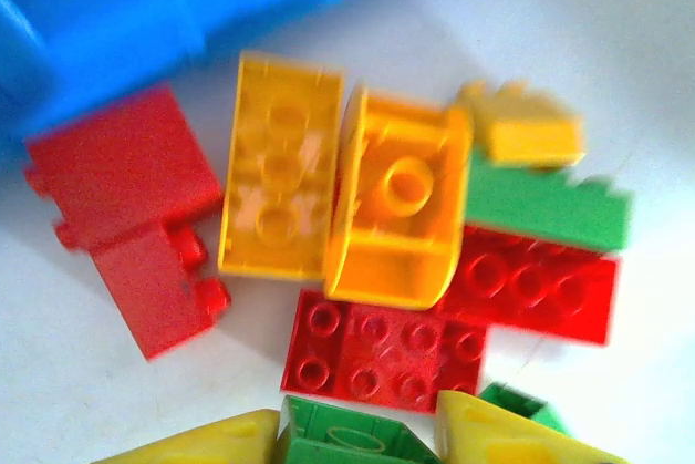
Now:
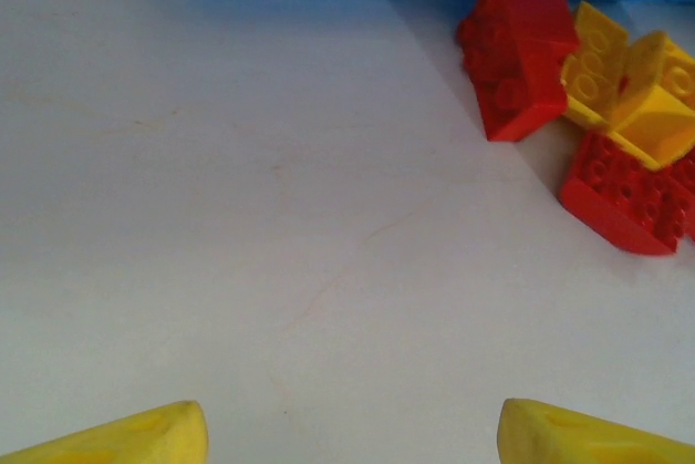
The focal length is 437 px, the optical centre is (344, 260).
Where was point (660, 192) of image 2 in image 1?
[427, 351]
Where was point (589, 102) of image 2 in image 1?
[282, 251]
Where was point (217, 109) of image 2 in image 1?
out of view
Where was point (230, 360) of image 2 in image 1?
out of view
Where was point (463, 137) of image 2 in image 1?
[127, 361]
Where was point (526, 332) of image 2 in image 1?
out of view
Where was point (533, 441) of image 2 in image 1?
on the gripper
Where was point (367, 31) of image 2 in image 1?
out of view
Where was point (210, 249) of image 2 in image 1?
out of view
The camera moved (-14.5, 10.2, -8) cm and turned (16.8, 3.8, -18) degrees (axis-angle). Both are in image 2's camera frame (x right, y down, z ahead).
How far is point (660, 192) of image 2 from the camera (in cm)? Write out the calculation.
Match in image 1: (427, 351)
Lens distortion: small
Corrected for the turn = (427, 351) rotated by (-16.8, -3.8, 18) degrees = (349, 514)
Disparity in y = 514 - 192 = 322 px
Pixels from centre = 514 - 260 = 254 px
Depth = (focal length * move down - pixels from centre * move ahead) / disparity = (437 * 10.2 - 254 * (-8)) / 322 = (4457.4 - (-2032)) / 322 = 6489.4 / 322 = 20.2 cm
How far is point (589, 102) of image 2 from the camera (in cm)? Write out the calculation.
Match in image 1: (282, 251)
Lens distortion: small
Corrected for the turn = (282, 251) rotated by (-16.8, -3.8, 18) degrees = (235, 356)
Disparity in x = 235 - 589 = -354 px
Pixels from centre = 235 - 344 = -109 px
Depth = (focal length * move right - pixels from centre * move ahead) / disparity = (437 * (-14.5) - (-109) * (-8)) / (-354) = (-6336.5 - 872) / (-354) = -7208.5 / (-354) = 20.4 cm
